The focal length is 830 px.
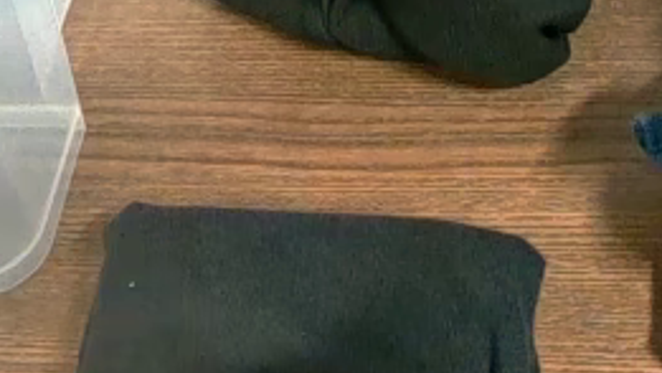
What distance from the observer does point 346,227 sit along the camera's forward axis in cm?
22.8

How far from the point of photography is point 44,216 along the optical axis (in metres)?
0.247

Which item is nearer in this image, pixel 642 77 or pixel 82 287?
pixel 82 287

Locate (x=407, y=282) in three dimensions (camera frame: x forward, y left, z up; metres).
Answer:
(0.215, -0.019, -0.025)

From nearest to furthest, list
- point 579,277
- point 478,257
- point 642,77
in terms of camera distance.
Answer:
point 478,257
point 579,277
point 642,77

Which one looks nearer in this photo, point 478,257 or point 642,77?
point 478,257

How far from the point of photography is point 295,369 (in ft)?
0.652

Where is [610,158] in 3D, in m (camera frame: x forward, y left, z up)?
(0.274, -0.091, 0.010)

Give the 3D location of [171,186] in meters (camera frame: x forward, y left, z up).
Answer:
(0.275, 0.054, 0.000)

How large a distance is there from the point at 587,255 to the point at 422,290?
6.8cm

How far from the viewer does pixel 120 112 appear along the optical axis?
29.6 cm

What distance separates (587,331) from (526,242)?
0.102 feet

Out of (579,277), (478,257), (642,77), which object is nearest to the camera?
(478,257)

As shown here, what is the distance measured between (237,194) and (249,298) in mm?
66

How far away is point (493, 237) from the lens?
9.11 inches

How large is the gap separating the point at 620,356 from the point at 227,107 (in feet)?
0.500

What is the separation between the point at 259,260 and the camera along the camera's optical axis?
22.0 centimetres

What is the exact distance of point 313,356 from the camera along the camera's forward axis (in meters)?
0.201

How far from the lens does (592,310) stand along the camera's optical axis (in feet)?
0.796

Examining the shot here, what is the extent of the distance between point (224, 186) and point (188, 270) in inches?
2.37

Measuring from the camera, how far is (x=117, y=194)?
0.275 m

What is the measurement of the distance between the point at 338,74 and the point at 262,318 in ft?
0.397
